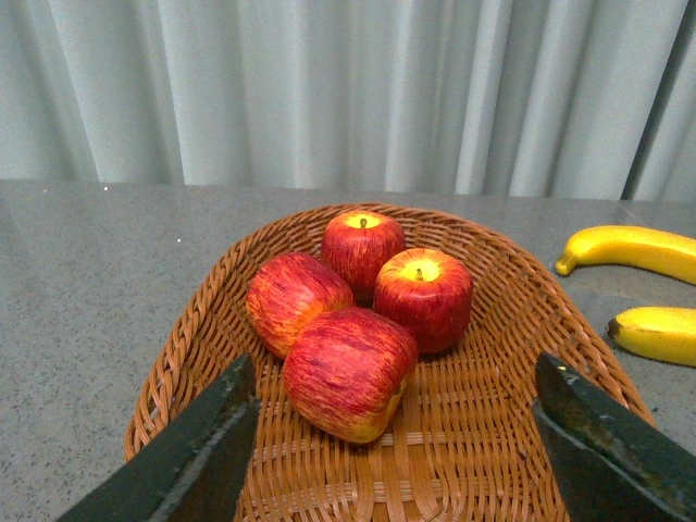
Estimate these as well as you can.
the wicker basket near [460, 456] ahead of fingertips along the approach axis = 0.08 m
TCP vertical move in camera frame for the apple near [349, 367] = down
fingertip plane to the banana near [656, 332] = 0.17 m
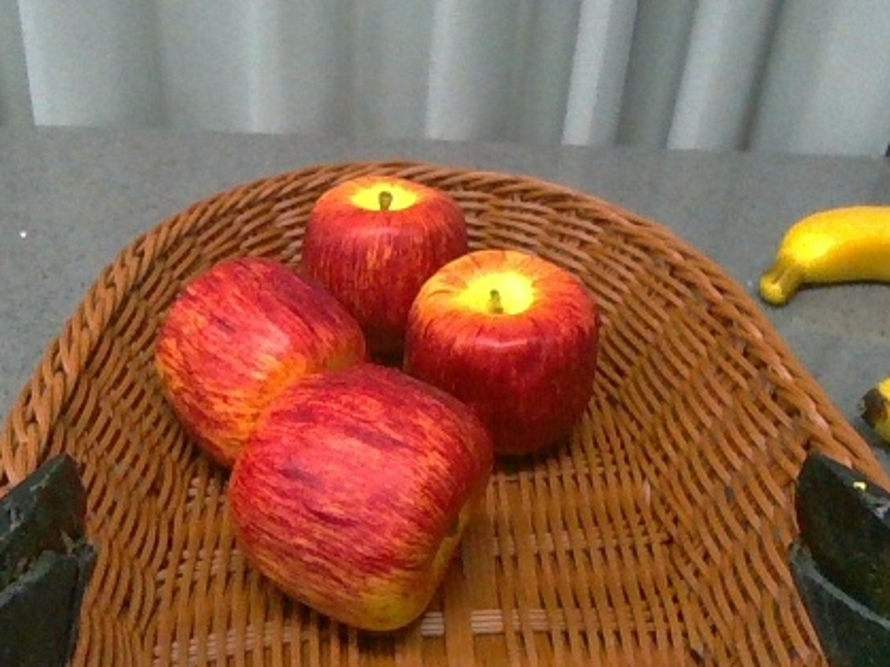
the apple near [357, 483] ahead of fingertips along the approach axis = 0.09 m
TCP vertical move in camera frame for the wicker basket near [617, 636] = down
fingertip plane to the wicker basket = 0.09 m
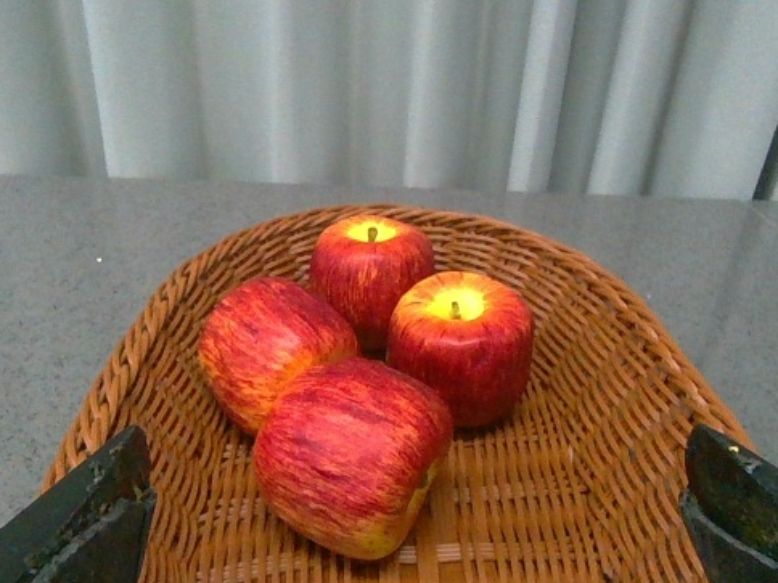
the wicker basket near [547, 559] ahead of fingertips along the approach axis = 0.09 m
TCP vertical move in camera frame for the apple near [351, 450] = down
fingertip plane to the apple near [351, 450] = 0.08 m
